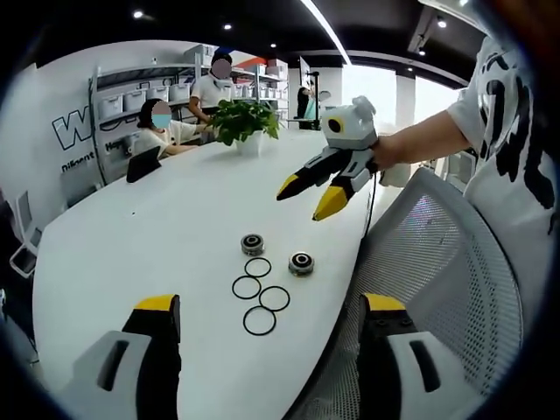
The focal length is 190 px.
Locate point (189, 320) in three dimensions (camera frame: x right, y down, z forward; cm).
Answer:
(-12.2, 15.0, 20.8)

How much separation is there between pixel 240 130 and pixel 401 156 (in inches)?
29.37

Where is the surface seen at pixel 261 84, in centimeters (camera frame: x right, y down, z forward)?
(-36.6, -307.0, 362.9)

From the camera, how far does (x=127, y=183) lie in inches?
27.49

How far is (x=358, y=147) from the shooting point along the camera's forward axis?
242 millimetres

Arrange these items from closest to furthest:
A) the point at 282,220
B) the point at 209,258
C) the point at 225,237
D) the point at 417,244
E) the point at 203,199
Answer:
1. the point at 417,244
2. the point at 209,258
3. the point at 225,237
4. the point at 282,220
5. the point at 203,199

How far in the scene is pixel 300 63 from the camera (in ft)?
4.945

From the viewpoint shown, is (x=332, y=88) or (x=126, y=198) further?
(x=332, y=88)

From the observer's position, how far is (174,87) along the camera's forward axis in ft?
5.462

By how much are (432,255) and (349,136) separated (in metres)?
0.204

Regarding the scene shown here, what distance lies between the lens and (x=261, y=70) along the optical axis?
9.881 feet

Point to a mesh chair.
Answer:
(437, 289)

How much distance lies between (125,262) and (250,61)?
4.811 metres

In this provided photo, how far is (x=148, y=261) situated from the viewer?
29.7 cm

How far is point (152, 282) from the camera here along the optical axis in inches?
10.11

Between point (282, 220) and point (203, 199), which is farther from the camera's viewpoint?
point (203, 199)

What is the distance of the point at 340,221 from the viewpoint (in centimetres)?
40.7

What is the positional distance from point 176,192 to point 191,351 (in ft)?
1.699
